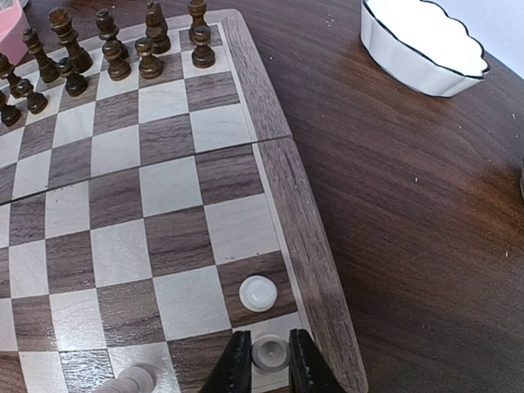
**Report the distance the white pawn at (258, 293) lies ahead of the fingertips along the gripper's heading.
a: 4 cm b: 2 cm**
b

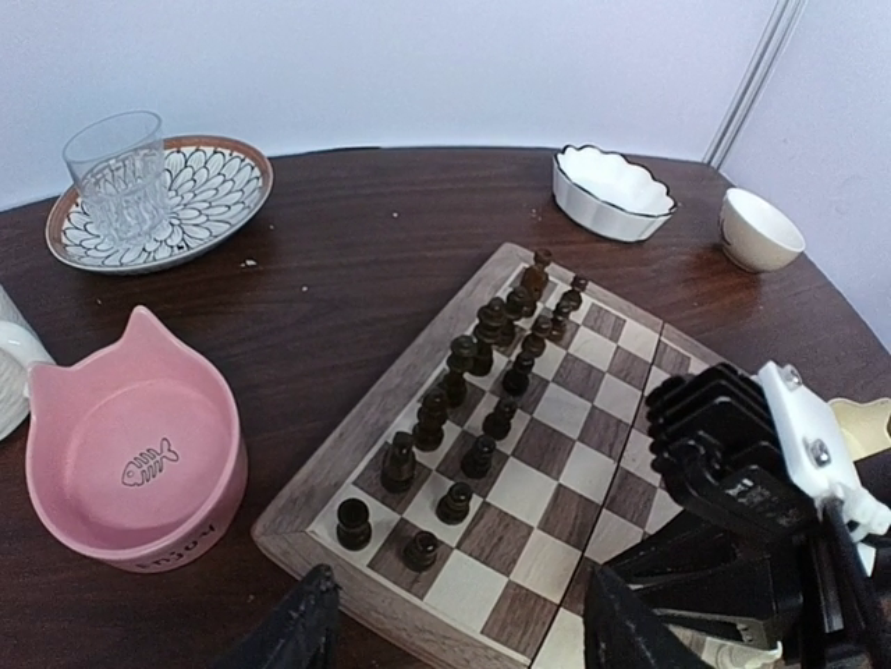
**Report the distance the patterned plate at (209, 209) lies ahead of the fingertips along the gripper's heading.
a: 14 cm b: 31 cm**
b

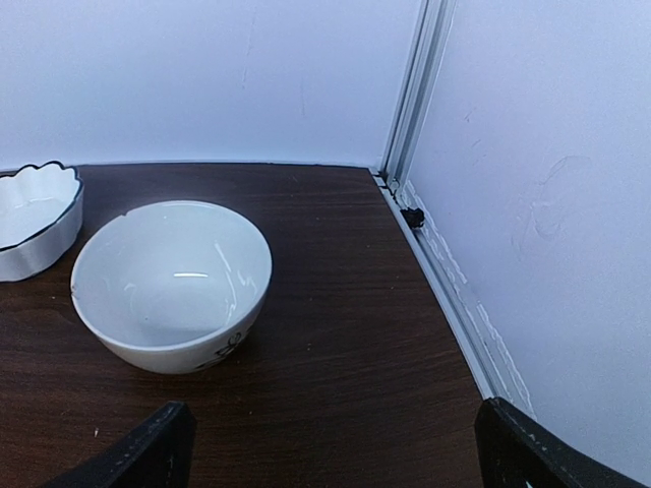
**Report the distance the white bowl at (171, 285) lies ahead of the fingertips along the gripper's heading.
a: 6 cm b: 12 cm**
b

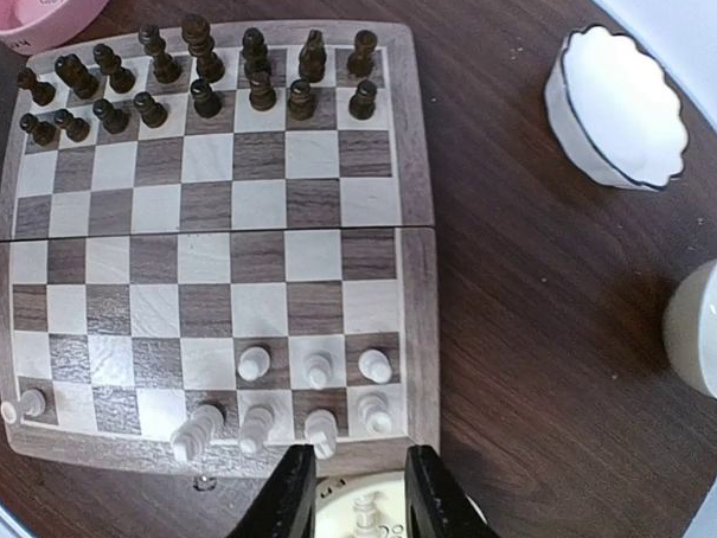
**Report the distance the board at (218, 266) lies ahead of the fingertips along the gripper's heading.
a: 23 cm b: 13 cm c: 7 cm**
b

